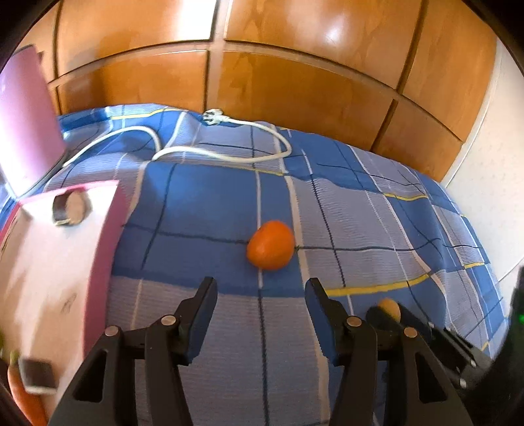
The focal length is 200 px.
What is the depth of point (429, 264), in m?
0.186
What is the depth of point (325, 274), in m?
0.169
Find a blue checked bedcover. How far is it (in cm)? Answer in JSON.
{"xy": [377, 229], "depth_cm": 22.1}
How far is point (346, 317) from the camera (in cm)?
7.8
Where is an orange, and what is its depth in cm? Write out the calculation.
Pixel: (271, 246)
Endpoints: (260, 268), (284, 223)
Size in the image = √((284 − 260)² + (268 − 223)²) = 51 px
Actual size ≈ 3.9 cm
Distance from the camera = focal length × actual size / size in the image = 200 × 3.9 / 51 = 15.3 cm
